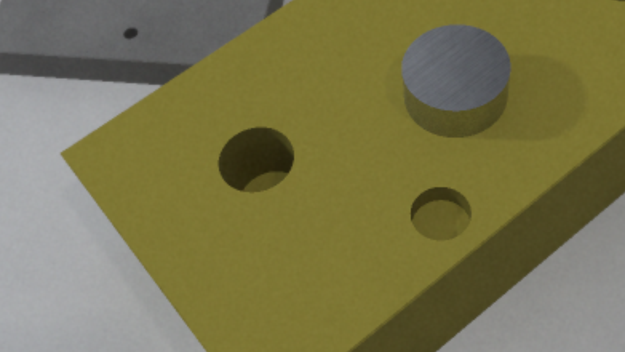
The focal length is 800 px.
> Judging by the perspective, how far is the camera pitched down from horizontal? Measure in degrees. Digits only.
58
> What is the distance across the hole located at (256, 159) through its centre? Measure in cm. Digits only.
2
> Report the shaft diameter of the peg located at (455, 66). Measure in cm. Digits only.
3
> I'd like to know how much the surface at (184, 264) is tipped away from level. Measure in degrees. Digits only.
0
